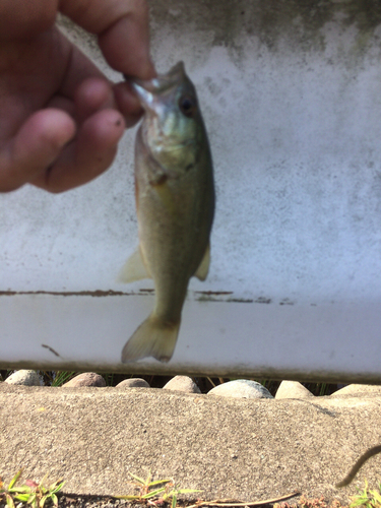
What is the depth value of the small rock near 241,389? 59.5 cm.
